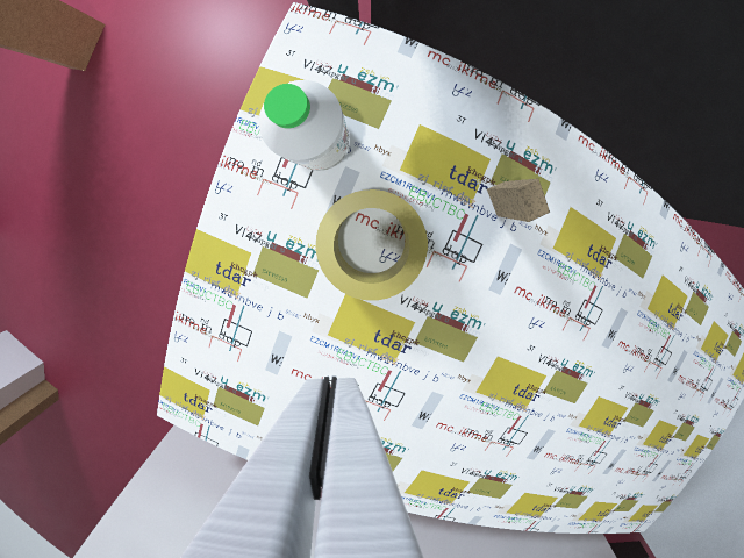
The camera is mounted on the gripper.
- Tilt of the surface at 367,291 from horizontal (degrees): 0
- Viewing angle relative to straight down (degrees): 13
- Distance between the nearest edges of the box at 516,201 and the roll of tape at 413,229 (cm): 9.0
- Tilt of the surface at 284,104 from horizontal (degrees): 0
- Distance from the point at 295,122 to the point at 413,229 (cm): 16.6
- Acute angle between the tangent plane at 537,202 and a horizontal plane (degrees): 0
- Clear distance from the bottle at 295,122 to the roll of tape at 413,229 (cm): 3.7
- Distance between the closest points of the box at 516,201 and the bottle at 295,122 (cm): 16.2
